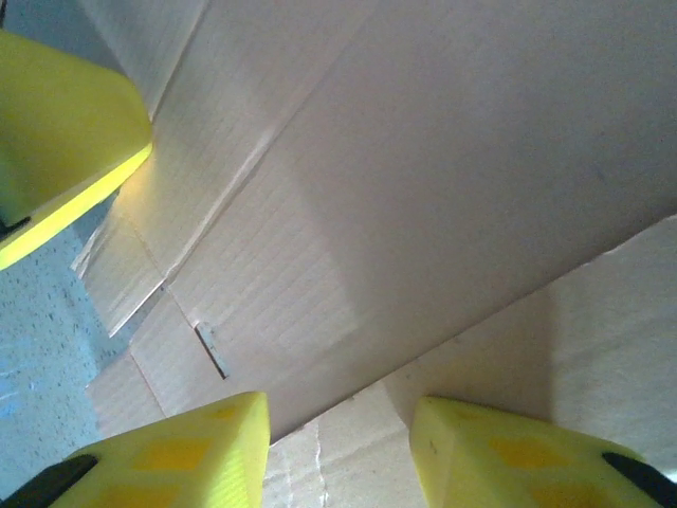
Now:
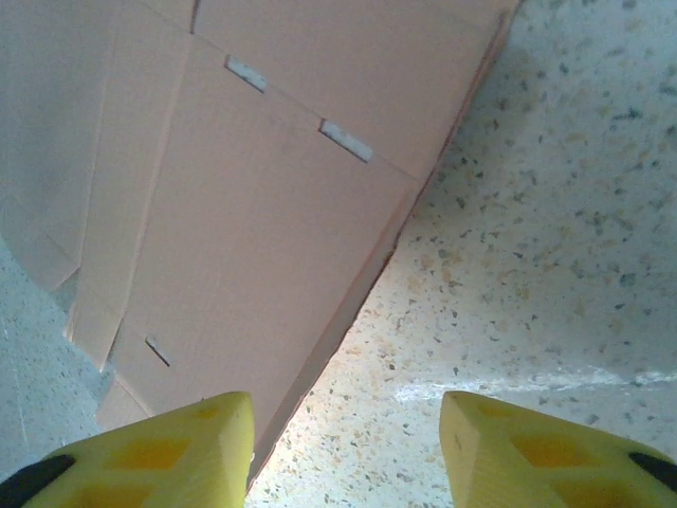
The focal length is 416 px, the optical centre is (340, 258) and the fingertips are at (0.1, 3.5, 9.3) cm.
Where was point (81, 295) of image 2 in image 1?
[114, 224]
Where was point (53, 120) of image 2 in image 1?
out of view
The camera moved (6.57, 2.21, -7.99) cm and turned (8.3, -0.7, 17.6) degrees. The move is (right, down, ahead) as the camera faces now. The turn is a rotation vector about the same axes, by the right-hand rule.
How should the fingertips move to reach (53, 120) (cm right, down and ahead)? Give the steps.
Match in image 1: out of view, so can't triangulate
Depth by eye ≈ 20.9 cm
Right of the camera ≈ -14.6 cm
Down from the camera ≈ -7.0 cm
From the fingertips = (right, down, depth) - fingertips = (-14.6, -7.0, 20.9) - (0.1, 3.5, 9.3) = (-14.7, -10.5, 11.6) cm
Between the fingers? no
